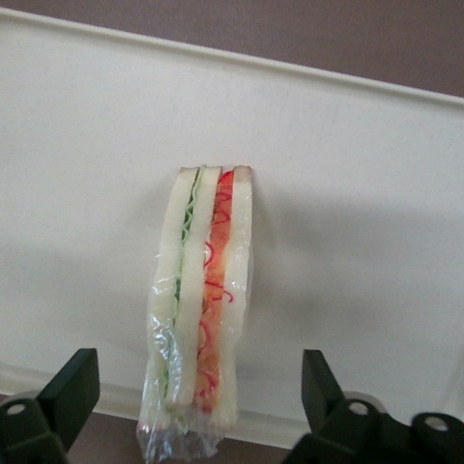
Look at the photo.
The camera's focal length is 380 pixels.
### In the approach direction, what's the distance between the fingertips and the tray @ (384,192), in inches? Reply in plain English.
For the fingertips to be even with the tray @ (384,192), the arm must advance 3.5 in.

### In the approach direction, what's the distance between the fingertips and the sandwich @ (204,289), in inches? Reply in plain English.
For the fingertips to be even with the sandwich @ (204,289), the arm must advance 1.4 in.

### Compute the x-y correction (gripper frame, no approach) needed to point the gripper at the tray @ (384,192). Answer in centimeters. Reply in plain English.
In the gripper's own frame, pointing the fingers straight at the tray @ (384,192) calls for a shift of 11.1 cm right and 6.7 cm up.

